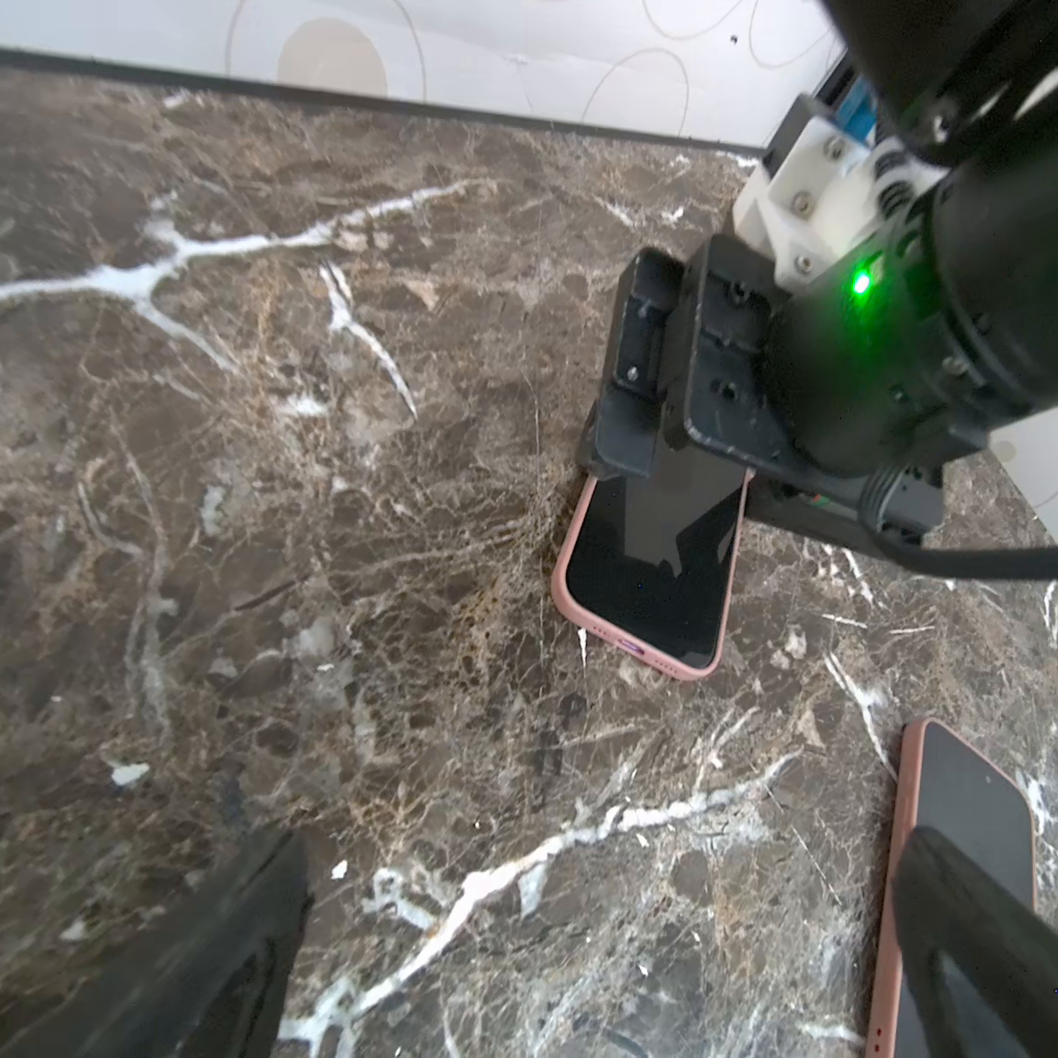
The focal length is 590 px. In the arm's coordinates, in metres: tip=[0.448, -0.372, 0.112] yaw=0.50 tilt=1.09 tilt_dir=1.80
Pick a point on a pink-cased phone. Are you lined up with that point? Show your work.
Pink-cased phone: at (584, 619)
Going straight down, the gripper lands at: (434, 898)
Error right in the picture ≈ 0.042 m
Error up in the picture ≈ 0.083 m
Picture right, in the arm's axes = (cos(yaw), sin(yaw)) = (cos(0.50), sin(0.50)) = (0.878, 0.479)
Picture up, in the arm's axes = (-sin(yaw), cos(yaw)) = (-0.479, 0.878)
Move = error right × picture right + error up × picture up = 0.042 × (0.878, 0.479) + 0.083 × (-0.479, 0.878) = (-0.003, 0.093) m
New position = tip + move = (0.448, -0.372) + (-0.003, 0.093) = (0.445, -0.279) m
Distance to move = √((-0.003)² + 0.093²) = 0.093 m
Lined up (within 0.02 m)? 0.093 ≥ 0.02, so no
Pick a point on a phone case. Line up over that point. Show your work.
Phone case: at (901, 809)
Going straight down, the gripper lands at: (434, 898)
Error right in the picture ≈ 0.194 m
Error up in the picture ≈ 0.032 m
Picture right, in the arm's axes = (cos(yaw), sin(yaw)) = (cos(0.50), sin(0.50)) = (0.878, 0.479)
Picture up, in the arm's axes = (-sin(yaw), cos(yaw)) = (-0.479, 0.878)
Move = error right × picture right + error up × picture up = 0.194 × (0.878, 0.479) + 0.032 × (-0.479, 0.878) = (0.155, 0.121) m
New position = tip + move = (0.448, -0.372) + (0.155, 0.121) = (0.603, -0.251) m
Distance to move = √(0.155² + 0.121²) = 0.197 m
Lined up to begin with (within 0.02 m)? 0.197 ≥ 0.02, so no
